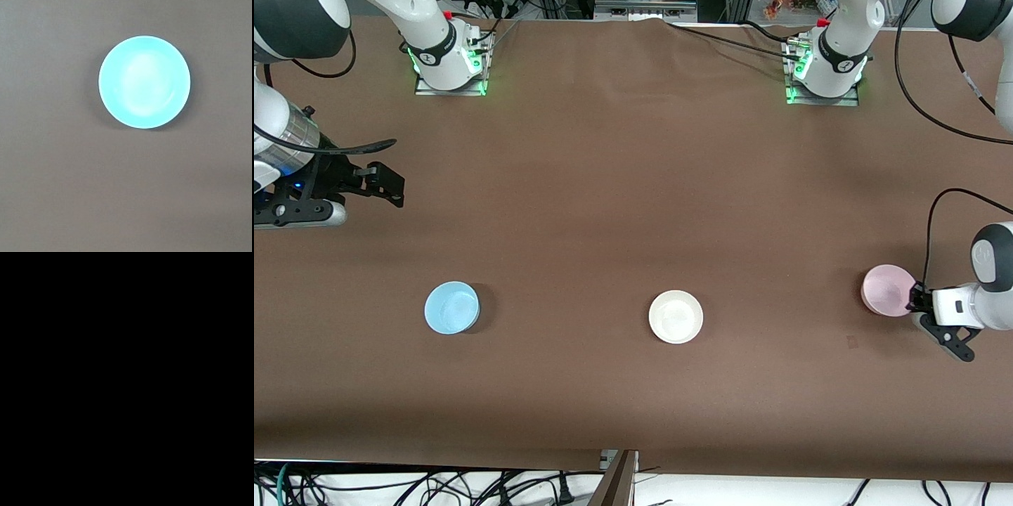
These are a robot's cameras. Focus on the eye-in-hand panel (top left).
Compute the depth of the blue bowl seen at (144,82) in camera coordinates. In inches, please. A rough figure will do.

I'd estimate 21 inches.

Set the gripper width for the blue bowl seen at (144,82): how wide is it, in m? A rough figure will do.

I'd put it at 0.12 meters.

